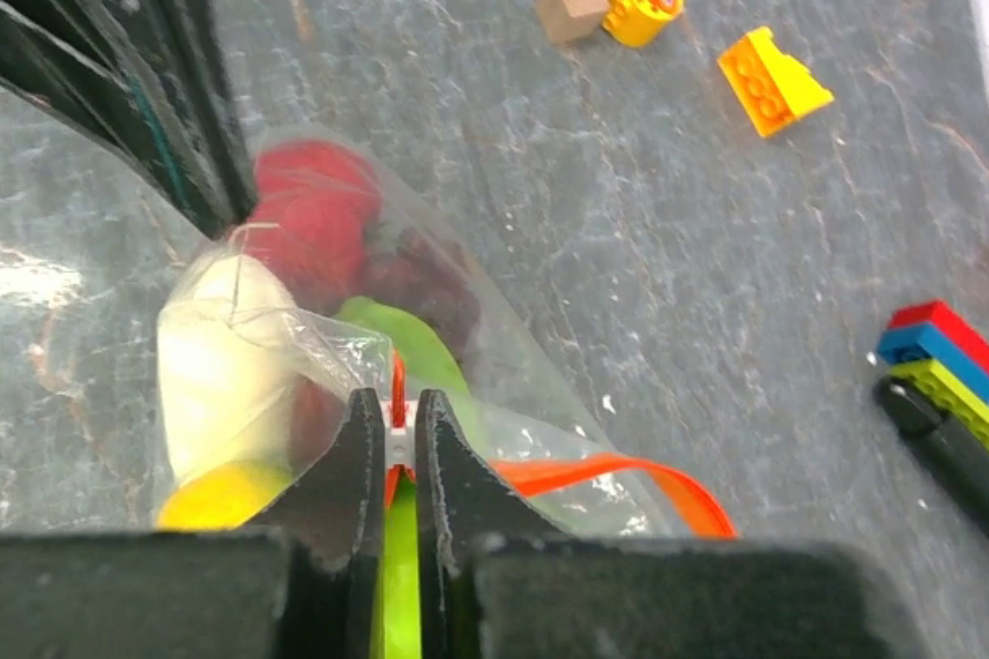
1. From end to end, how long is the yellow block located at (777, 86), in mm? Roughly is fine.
65 mm.
